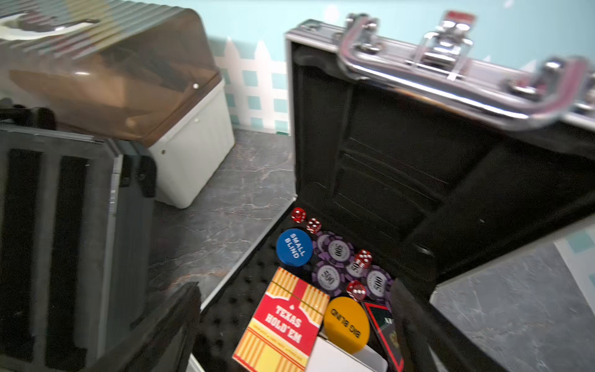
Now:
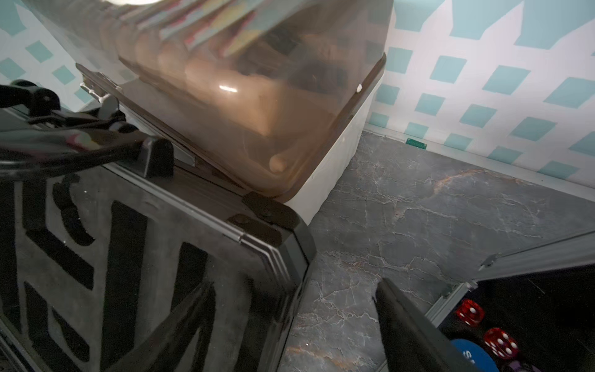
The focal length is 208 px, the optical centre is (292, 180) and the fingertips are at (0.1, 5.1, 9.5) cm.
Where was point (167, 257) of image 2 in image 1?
[52, 167]
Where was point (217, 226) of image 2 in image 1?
[79, 137]
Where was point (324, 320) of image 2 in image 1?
[210, 251]
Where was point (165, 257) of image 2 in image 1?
[51, 167]
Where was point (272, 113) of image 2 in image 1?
[118, 90]
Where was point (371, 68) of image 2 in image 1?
[209, 76]
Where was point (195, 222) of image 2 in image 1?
[67, 141]
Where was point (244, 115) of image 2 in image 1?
[100, 92]
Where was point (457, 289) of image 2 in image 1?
[290, 203]
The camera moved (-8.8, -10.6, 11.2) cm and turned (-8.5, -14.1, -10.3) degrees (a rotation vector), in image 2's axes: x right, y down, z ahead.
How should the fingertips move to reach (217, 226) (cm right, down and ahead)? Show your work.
Match in image 1: (79, 137)
Lens distortion: small
With the camera's turn undone = (79, 137) rotated by (8.5, 14.1, 10.3) degrees = (168, 86)
Disparity in y = 86 − 226 = -140 px
Pixels from centre = 86 − 180 = -94 px
Depth = (focal length × move down − pixels from centre × move ahead) / disparity = (208 × (-10.6) − (-94) × 11.2) / (-140) = (-2204.8 − (-1052.8)) / (-140) = -1152 / (-140) = 8.2 cm
Right of the camera = (x − centre x) × depth / focal length = (217 − 292) × 8.2 / 208 = -3.0 cm
Down from the camera = (y − centre y) × depth / focal length = (226 − 180) × 8.2 / 208 = 1.8 cm
Offset = (right, down, depth) − fingertips = (-3.0, 1.8, 8.2) − (0.1, 5.1, 9.5) = (-3.1, -3.3, -1.3) cm
Is that point where the fingertips would close? no
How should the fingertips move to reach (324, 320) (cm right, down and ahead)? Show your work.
Match in image 1: (210, 251)
Lens distortion: small
With the camera's turn undone = (210, 251) rotated by (8.5, 14.1, 10.3) degrees = (259, 205)
Disparity in y = 205 − 320 = -115 px
Pixels from centre = 205 − 180 = 25 px
Depth = (focal length × move down − pixels from centre × move ahead) / disparity = (208 × (-10.6) − 25 × 11.2) / (-115) = (-2204.8 − 280) / (-115) = -2484.8 / (-115) = 21.6 cm
Right of the camera ≈ 3.4 cm
Down from the camera ≈ 13.6 cm
Offset = (right, down, depth) − fingertips = (3.4, 13.6, 21.6) − (0.1, 5.1, 9.5) = (3.3, 8.5, 12.1) cm
Is that point where the fingertips would close? no
